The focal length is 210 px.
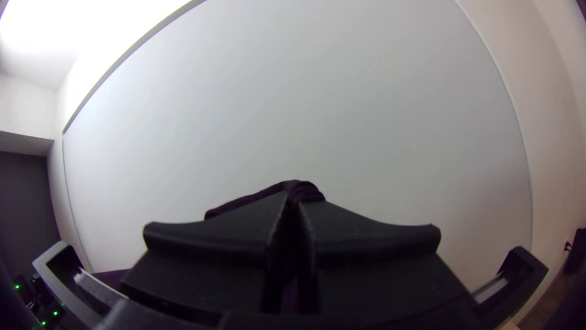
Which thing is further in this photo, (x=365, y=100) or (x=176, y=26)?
(x=176, y=26)

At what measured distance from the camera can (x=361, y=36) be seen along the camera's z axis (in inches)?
17.56

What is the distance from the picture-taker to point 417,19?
434mm

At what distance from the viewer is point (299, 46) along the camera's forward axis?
45.9 cm

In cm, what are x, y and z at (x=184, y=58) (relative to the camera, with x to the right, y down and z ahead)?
(-30.9, -22.9, 50.2)

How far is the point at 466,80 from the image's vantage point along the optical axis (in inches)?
15.83

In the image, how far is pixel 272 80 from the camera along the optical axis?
45.4 centimetres

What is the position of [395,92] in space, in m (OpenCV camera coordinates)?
(0.227, -0.106, 0.423)

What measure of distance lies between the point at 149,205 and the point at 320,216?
1.908ft

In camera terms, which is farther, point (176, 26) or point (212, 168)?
point (176, 26)

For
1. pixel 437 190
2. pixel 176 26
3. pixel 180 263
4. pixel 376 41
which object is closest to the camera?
pixel 180 263

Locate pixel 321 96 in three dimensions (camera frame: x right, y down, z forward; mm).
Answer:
(59, -93, 438)

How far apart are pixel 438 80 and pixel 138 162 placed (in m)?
0.83

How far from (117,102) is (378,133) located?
2.627 feet

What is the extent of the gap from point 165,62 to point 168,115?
18.1 centimetres

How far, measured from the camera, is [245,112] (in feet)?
1.48

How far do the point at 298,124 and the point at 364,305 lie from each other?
0.41 m

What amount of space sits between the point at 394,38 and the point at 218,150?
1.644 ft

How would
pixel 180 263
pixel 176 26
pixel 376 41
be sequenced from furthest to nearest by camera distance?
1. pixel 176 26
2. pixel 376 41
3. pixel 180 263

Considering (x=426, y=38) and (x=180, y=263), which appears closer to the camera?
(x=180, y=263)

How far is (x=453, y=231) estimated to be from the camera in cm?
36.4

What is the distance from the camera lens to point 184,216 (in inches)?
17.20

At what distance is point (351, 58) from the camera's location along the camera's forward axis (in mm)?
442
